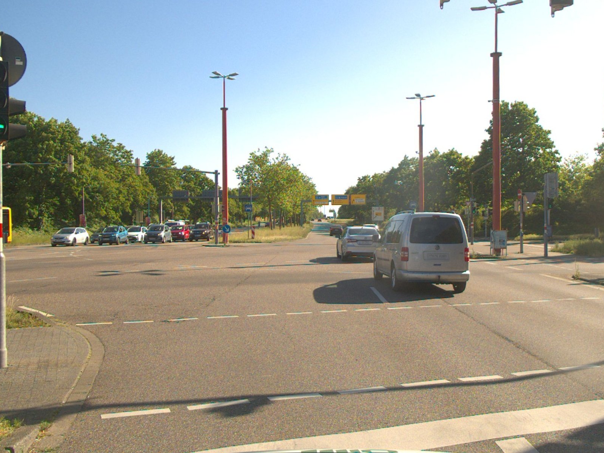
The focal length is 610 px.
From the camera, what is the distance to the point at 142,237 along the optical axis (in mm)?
56201

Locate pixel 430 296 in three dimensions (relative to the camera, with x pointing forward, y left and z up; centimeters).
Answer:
(1338, -283, -147)

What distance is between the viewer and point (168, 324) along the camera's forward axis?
9.67m

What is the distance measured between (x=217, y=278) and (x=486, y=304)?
813 cm

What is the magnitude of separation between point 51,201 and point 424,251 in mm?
63120

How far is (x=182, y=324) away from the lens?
9.69m

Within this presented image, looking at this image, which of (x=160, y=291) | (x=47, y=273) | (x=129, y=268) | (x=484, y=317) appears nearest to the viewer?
(x=484, y=317)

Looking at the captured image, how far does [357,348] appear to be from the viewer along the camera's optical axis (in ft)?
25.5

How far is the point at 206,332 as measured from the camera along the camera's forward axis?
891 cm

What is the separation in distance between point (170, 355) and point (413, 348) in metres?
3.07

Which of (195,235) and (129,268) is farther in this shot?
(195,235)

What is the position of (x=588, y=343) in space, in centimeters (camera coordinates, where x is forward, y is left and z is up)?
(819, -389, -152)

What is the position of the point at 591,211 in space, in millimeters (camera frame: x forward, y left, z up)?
(66066, -31728, 1529)

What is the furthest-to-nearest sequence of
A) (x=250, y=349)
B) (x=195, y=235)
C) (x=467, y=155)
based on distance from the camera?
(x=467, y=155), (x=195, y=235), (x=250, y=349)

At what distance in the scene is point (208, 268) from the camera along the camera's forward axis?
21301 mm

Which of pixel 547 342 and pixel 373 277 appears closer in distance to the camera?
pixel 547 342

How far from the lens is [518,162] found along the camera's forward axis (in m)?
62.2

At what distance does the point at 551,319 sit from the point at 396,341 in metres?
3.55

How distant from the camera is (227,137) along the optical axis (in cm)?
4812

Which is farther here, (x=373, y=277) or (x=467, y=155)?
(x=467, y=155)

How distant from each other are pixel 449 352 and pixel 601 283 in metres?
11.1

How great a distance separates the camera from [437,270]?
13427 millimetres

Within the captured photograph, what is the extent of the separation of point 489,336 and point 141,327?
5240 millimetres
